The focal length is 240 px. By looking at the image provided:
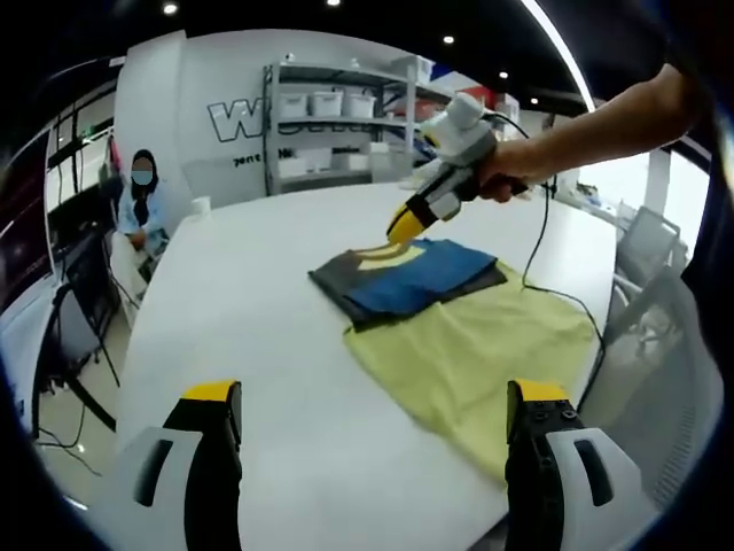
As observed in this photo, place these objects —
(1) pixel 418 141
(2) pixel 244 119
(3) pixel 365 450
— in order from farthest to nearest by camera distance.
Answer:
(1) pixel 418 141, (2) pixel 244 119, (3) pixel 365 450

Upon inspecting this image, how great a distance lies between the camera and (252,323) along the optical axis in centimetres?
29.3

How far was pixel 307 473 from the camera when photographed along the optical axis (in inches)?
5.49

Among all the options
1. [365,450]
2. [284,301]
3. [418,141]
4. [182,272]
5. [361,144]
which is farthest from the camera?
[418,141]

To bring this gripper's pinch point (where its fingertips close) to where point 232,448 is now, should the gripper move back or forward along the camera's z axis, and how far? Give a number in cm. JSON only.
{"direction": "back", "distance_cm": 6.6}

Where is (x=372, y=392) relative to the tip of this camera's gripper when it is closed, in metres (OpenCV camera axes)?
(0.003, 0.062, 0.092)

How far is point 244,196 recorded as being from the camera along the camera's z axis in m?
1.22

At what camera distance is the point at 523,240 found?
599 millimetres

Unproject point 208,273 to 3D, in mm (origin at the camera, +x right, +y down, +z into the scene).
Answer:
(-319, -3, 399)

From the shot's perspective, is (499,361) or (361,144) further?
(361,144)

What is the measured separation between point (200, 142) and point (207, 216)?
189.4cm

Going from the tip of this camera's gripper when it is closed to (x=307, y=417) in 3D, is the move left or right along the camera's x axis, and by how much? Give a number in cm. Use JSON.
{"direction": "left", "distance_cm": 5.5}

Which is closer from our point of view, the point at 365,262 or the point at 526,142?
the point at 526,142

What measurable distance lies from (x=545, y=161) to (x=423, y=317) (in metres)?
0.26

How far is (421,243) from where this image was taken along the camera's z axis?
52.0cm

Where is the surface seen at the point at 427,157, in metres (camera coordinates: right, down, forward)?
(0.865, -1.828, 3.426)

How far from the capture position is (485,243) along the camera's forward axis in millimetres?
550

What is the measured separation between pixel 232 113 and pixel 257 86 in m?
0.40

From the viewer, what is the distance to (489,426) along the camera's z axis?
0.17m

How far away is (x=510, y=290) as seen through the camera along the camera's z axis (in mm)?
368

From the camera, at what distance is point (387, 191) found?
1.08 metres

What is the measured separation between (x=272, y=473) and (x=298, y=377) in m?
0.11

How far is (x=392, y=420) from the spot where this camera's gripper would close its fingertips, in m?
0.10

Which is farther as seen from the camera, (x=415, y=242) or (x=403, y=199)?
(x=403, y=199)

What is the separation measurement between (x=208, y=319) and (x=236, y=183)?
1190 millimetres

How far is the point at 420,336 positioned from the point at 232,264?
1.255 ft

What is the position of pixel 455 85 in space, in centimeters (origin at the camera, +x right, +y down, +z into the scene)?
(149.6, -336.9, 317.2)
